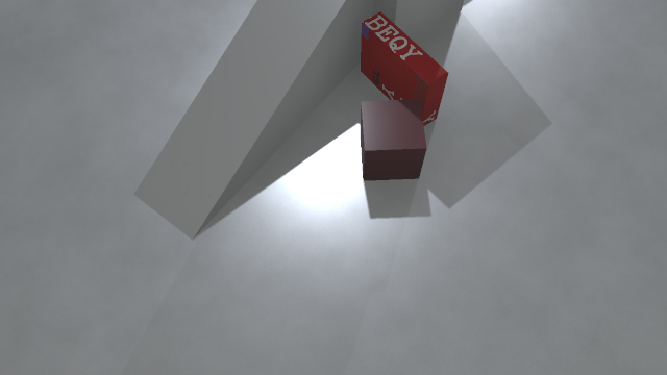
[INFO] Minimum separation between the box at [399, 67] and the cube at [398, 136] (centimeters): 0.4
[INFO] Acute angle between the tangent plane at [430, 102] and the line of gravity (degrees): 0
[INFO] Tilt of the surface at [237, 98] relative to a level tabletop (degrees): 23
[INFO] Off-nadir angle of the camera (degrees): 28
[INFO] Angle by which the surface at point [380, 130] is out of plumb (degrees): 90
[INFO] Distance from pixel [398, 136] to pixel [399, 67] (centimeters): 5.0
